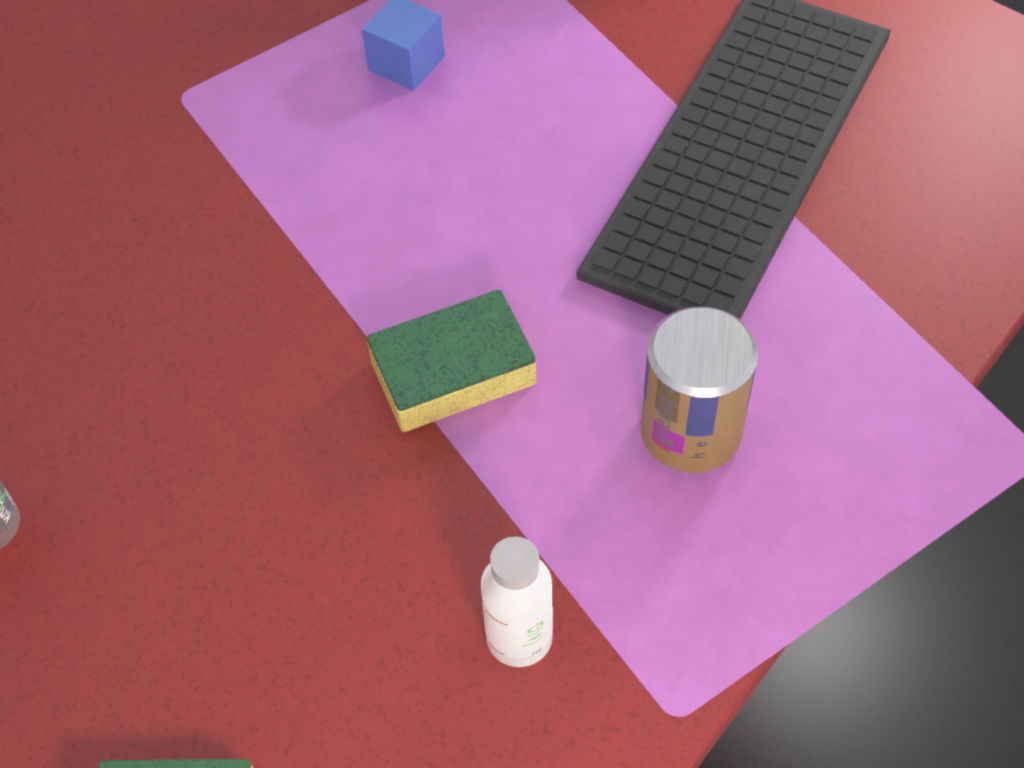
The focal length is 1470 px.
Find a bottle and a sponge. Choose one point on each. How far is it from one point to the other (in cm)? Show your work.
Bottle: at (517, 603), depth ≈ 91.0 cm
Sponge: at (452, 360), depth ≈ 107.7 cm
Offset in the image plane ≈ 16.0 cm
Depth offset = 107.7 - 91.0 = 16.7 cm
Total distance = √(offset in the image plane² + depth offset²) = √(16.0² + 16.7²) = 23.1 cm
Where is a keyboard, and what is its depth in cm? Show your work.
Position in the image: (735, 159)
Opposite edges: (669, 120), (806, 193)
Apparent span = √((806 - 669)² + (193 - 120)²) = 155 px
True span ≈ 13.2 cm
Depth = focal length · true span / apparent span = 1470 · 13.2 / 155 = 125.2 cm
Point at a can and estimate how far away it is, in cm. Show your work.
Position in the image: (697, 388)
Opposite edges: (644, 385), (750, 394)
Apparent span = √((750 - 644)² + (394 - 385)²) = 106 px
True span ≈ 7.1 cm
Depth = focal length · true span / apparent span = 1470 · 7.1 / 106 = 98.5 cm
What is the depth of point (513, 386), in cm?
109.4
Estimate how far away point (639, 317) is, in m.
1.137
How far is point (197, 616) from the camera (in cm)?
101.1
